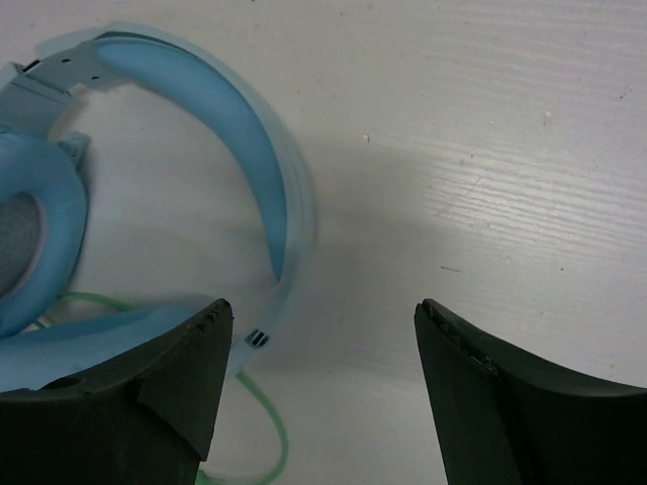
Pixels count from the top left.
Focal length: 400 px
> distance camera pixel (628, 221)
approximately 191 mm
> distance camera pixel (136, 111)
approximately 234 mm
> distance camera pixel (457, 23)
approximately 195 mm
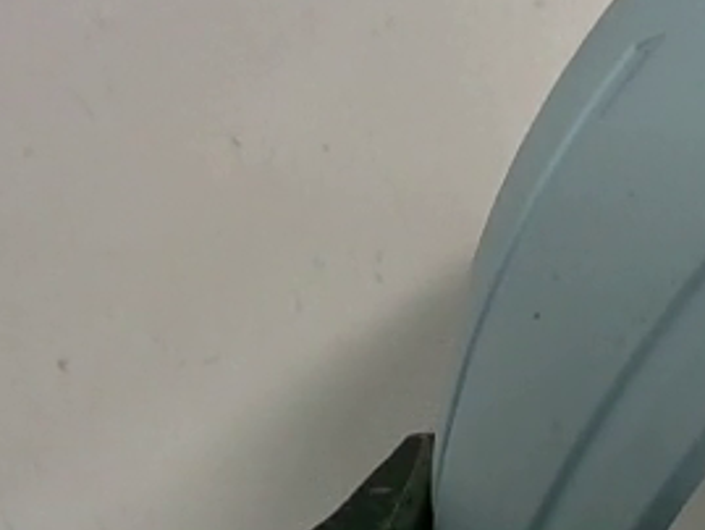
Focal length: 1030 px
> distance camera pixel (328, 358)
approximately 319 mm
> distance camera pixel (205, 431)
approximately 327 mm
> distance camera pixel (651, 27)
approximately 91 mm
